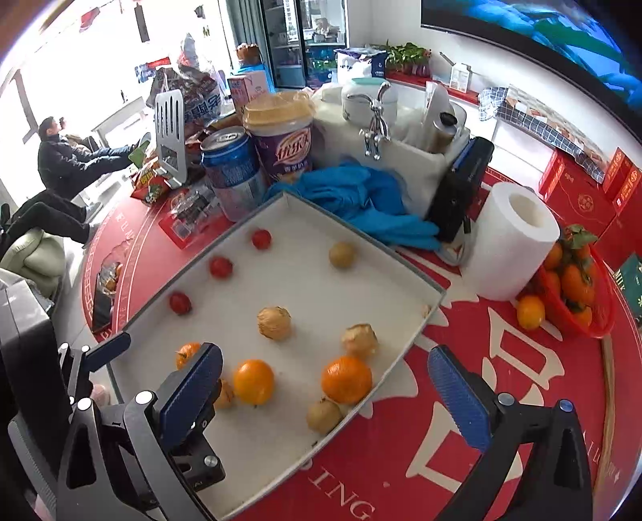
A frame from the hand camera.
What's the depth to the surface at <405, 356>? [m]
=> about 0.20 m
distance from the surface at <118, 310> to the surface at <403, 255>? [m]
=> about 0.37 m
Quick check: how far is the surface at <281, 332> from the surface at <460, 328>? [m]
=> about 0.17 m
